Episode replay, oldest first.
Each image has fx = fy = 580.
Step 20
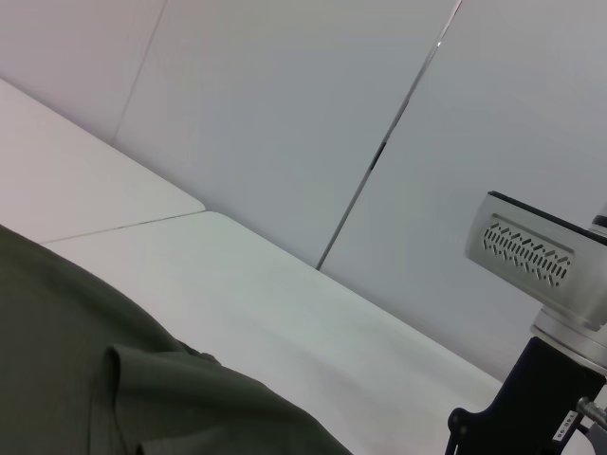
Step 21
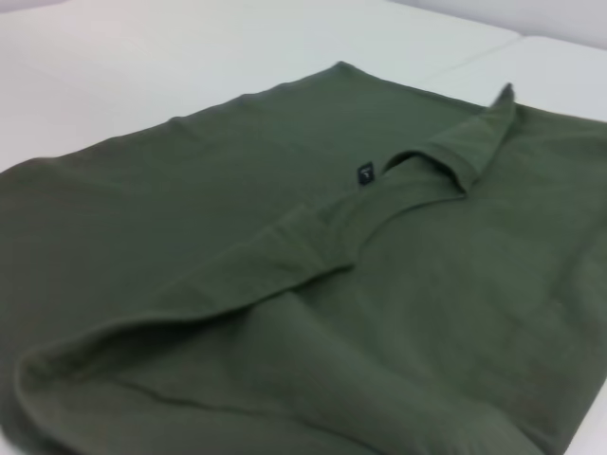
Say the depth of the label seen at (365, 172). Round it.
I'd estimate 48cm.
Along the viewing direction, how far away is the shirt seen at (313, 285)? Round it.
Looks like 35cm.
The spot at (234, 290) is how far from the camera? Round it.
Around 34cm.
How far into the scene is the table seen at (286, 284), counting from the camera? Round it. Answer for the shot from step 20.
Estimated at 71cm.
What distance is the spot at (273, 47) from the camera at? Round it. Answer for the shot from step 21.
It's roughly 76cm from the lens.
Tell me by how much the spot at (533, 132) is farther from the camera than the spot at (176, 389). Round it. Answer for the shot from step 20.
I'd say 33cm.
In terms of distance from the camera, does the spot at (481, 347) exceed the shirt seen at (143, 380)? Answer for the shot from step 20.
Yep.
